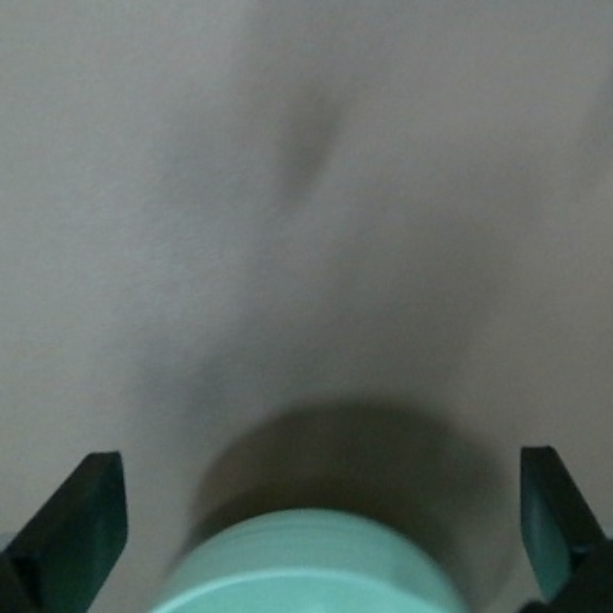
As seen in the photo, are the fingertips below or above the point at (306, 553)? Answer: above
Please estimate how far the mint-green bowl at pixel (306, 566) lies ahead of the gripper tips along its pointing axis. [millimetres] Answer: 44 mm
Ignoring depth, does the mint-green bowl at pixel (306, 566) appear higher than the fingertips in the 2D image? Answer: no
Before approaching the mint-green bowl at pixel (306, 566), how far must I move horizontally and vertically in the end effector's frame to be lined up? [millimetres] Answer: 9 mm left, 59 mm down
